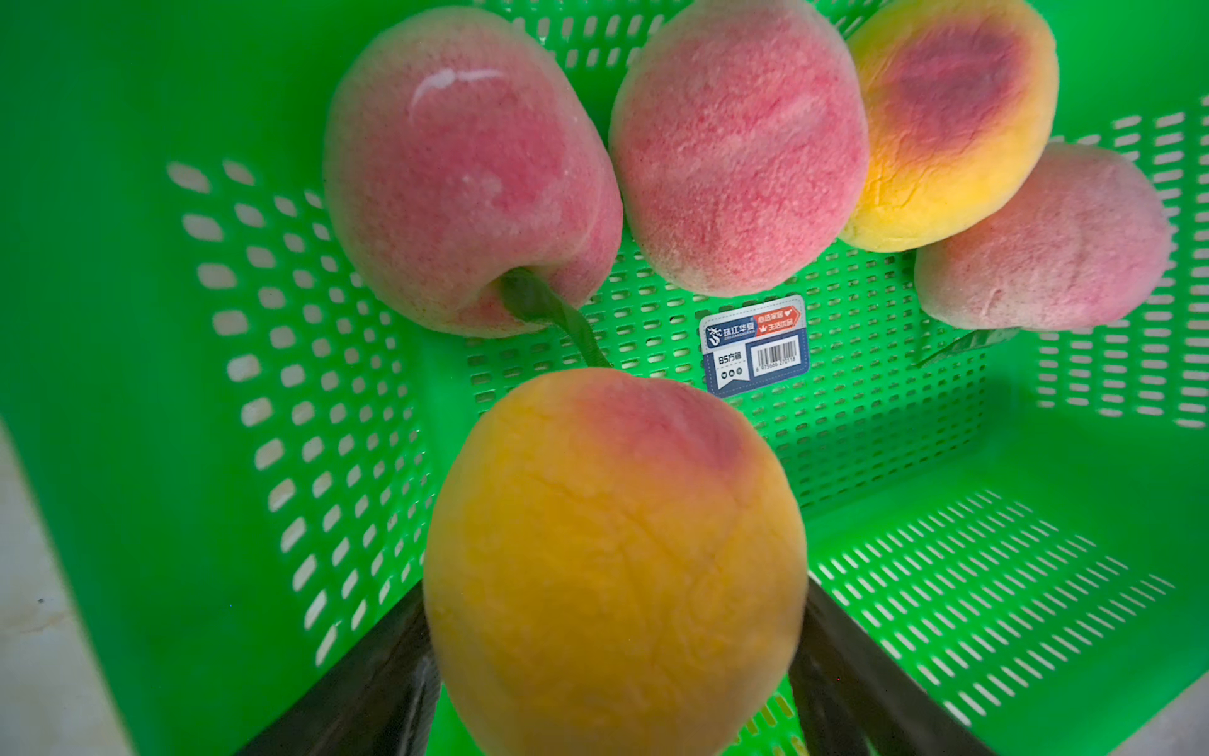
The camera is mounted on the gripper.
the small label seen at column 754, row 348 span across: 3 centimetres
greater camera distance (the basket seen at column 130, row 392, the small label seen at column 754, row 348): the small label
